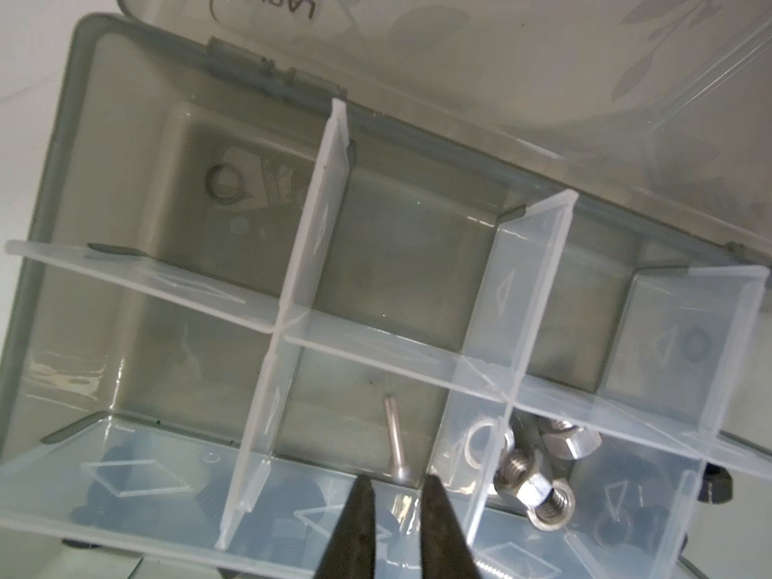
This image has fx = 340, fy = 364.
Laying a cloth over one half of the frame, right or left, which half leaves the silver nut at (x=570, y=441) uncovered? Answer in JSON.

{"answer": "left"}

A scan reads the image's pixels row by row starting from the bottom. Which does it reach first, the silver nut at (x=570, y=441) or the lid at (x=601, y=93)? Answer in JSON.

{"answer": "the silver nut"}

